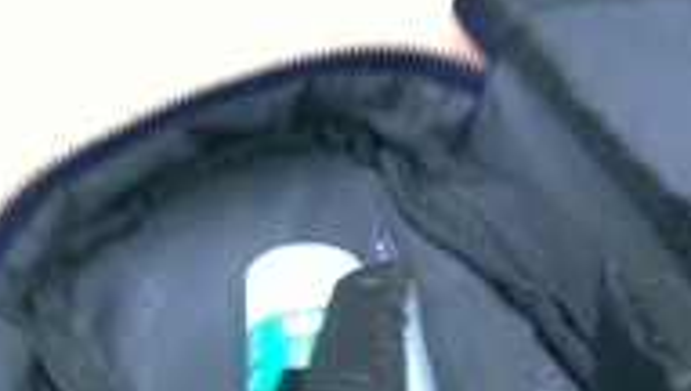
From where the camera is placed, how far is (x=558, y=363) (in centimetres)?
16.3

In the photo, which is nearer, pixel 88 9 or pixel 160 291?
pixel 160 291

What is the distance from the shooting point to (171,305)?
6.90 inches

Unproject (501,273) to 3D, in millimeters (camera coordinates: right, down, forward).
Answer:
(36, 18, 176)

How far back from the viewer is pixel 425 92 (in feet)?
0.61

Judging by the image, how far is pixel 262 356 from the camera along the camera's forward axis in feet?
0.49

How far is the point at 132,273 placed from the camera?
18.0 cm

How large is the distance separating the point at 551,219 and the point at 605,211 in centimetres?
1.6

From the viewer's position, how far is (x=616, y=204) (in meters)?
0.15

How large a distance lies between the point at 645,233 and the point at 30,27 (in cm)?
20.0

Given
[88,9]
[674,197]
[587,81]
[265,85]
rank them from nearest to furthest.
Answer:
[674,197] < [587,81] < [265,85] < [88,9]

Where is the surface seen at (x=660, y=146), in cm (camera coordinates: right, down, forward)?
(6.1, -1.0, 14.7)

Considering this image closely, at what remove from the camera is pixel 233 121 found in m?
0.18

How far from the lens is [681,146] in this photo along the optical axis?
15.0 centimetres

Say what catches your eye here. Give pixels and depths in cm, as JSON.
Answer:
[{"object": "tube", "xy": [294, 295], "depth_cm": 15.4}]

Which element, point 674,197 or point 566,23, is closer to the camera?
point 674,197

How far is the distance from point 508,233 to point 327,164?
4.9cm

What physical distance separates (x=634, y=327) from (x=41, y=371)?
0.402ft
